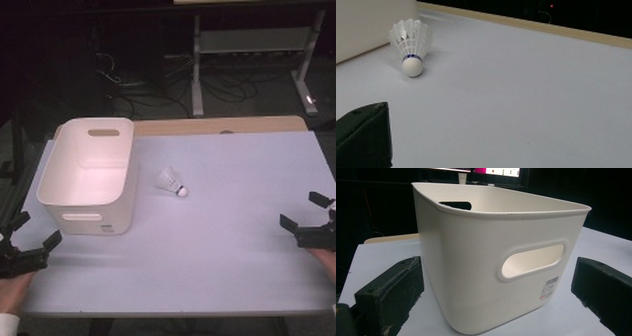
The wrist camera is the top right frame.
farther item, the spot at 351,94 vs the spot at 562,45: The spot at 562,45.
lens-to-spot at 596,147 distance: 20.7 cm.
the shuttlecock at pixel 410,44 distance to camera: 34.5 cm.
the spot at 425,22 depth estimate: 53.2 cm.
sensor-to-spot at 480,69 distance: 34.4 cm.
